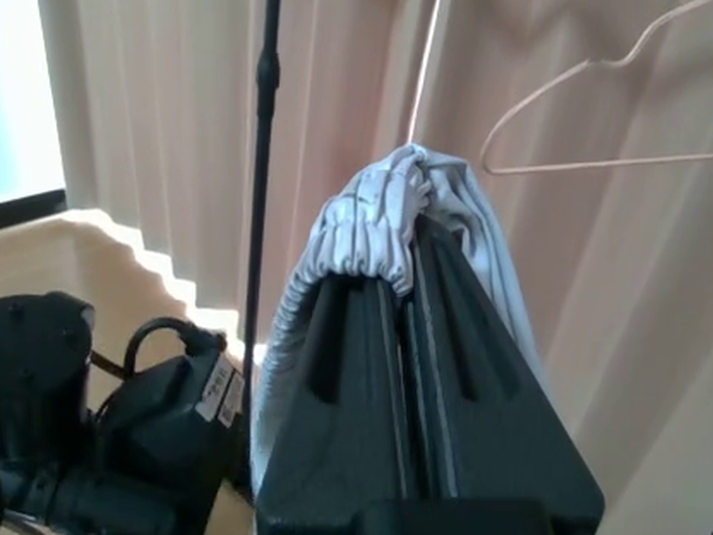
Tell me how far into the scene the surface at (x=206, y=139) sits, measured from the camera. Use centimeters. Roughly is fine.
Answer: It's 107 cm away.
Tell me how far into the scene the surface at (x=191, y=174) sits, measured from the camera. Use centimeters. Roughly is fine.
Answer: It's 116 cm away.
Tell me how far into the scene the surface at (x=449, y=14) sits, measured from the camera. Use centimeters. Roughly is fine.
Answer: It's 66 cm away.
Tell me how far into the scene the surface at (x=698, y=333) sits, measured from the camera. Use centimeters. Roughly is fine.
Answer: It's 69 cm away.
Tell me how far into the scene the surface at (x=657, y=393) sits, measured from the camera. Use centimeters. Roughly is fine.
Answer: It's 75 cm away.
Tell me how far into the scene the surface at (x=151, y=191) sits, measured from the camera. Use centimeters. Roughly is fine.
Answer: It's 128 cm away.
